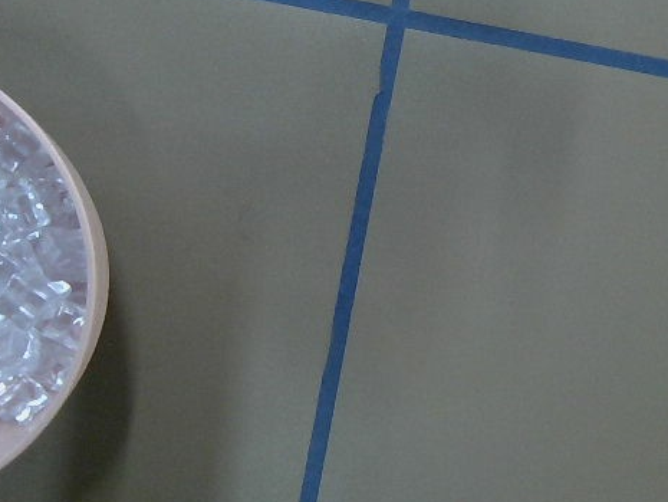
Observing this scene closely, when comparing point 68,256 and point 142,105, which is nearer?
point 68,256

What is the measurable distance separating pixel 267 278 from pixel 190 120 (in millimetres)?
100

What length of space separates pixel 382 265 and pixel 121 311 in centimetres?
15.2

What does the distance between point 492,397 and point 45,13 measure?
33.5 centimetres

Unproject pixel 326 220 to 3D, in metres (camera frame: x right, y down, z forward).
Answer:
(-0.004, -0.017, 0.381)

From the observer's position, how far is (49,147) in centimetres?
28.8

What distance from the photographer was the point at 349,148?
380mm

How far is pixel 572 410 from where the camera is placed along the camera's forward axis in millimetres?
379

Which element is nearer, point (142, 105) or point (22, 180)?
point (22, 180)

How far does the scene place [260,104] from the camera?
381 mm

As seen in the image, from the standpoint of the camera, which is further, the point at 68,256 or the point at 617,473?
the point at 617,473

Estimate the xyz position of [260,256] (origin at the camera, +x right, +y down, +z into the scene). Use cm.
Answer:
(-4.2, 0.3, 38.2)

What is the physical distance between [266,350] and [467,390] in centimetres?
11.9

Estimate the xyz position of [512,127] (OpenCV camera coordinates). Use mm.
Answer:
(102, -71, 378)

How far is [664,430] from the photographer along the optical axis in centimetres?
37.9

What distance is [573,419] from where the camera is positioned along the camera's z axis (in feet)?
1.245

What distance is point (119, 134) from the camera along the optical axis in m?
0.383

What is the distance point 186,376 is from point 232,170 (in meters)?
0.121

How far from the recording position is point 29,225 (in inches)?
12.95

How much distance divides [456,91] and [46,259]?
9.27 inches

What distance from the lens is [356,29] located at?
38.0 cm
